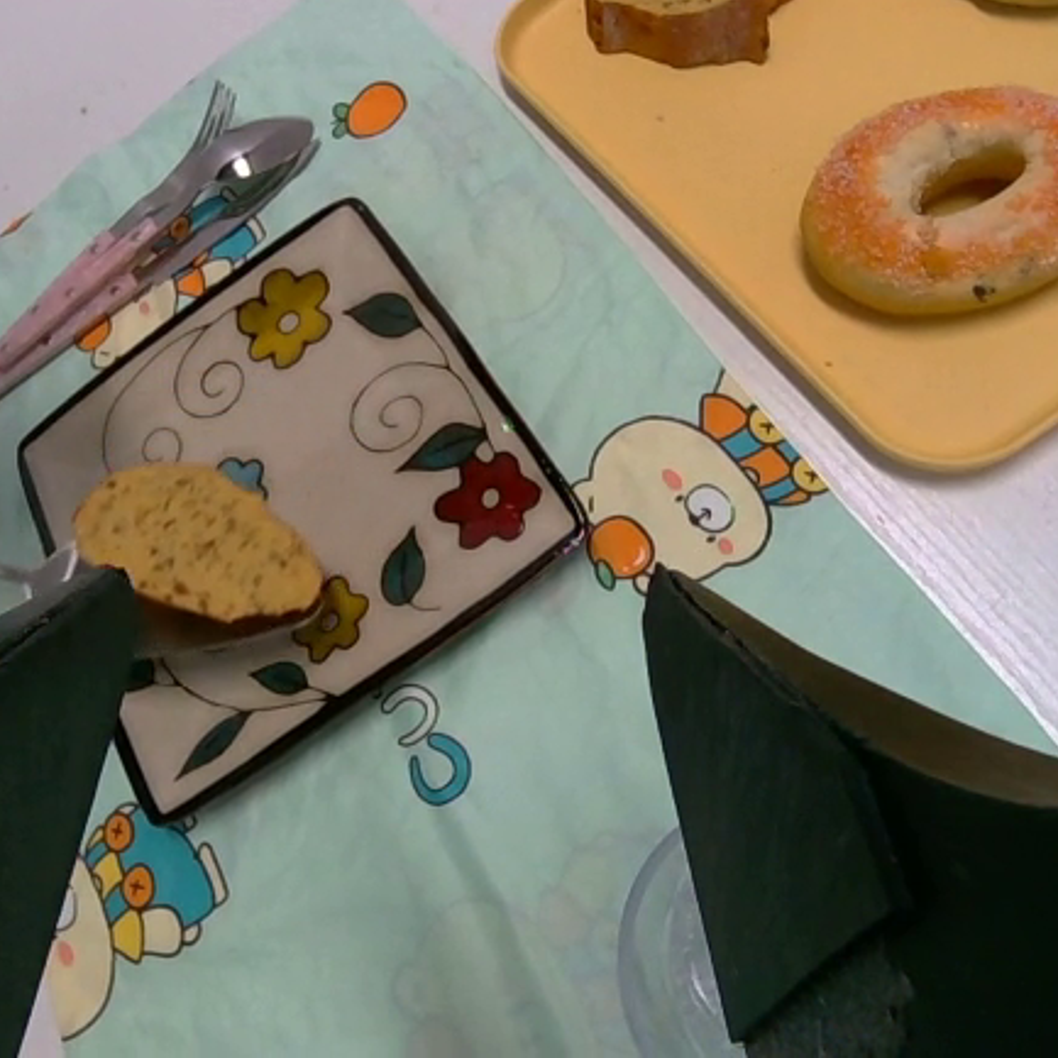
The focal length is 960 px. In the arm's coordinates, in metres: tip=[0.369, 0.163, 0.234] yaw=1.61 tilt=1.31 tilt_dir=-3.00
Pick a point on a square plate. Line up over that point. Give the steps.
Square plate: at (321, 379)
Where the gripper would land: (615, 765)
Error right in the image ≈ -0.117 m
Error up in the image ≈ 0.170 m
Image right, in the arm's axes = (cos(yaw), sin(yaw)) = (cos(1.61), sin(1.61)) = (-0.039, 0.999)
Image up, in the arm's axes = (-sin(yaw), cos(yaw)) = (-0.999, -0.039)
Move = error right * image right + error up * image up = -0.117 * (-0.039, 0.999) + 0.170 * (-0.999, -0.039) = (-0.165, -0.124) m
New position = tip + move = (0.369, 0.163) + (-0.165, -0.124) = (0.204, 0.039) m
Length of the move = sqrt((-0.165)^2 + (-0.124)^2) = 0.206 m
Lined up already (within 0.02 m)? 0.206 >= 0.02, so no
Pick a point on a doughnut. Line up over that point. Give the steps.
Doughnut: at (897, 252)
Where the gripper would land: (615, 765)
Error right in the image ≈ 0.115 m
Error up in the image ≈ 0.162 m
Image right, in the arm's axes = (cos(yaw), sin(yaw)) = (cos(1.61), sin(1.61)) = (-0.039, 0.999)
Image up, in the arm's axes = (-sin(yaw), cos(yaw)) = (-0.999, -0.039)
Move = error right * image right + error up * image up = 0.115 * (-0.039, 0.999) + 0.162 * (-0.999, -0.039) = (-0.166, 0.109) m
New position = tip + move = (0.369, 0.163) + (-0.166, 0.109) = (0.203, 0.272) m
Length of the move = sqrt((-0.166)^2 + 0.109^2) = 0.199 m
Lined up already (within 0.02 m)? 0.199 >= 0.02, so no
